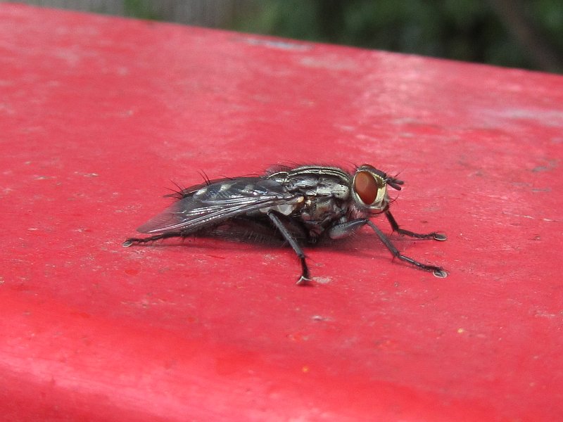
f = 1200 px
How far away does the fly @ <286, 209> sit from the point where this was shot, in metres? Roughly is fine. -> From the lens, the fly @ <286, 209> is about 0.05 meters away.
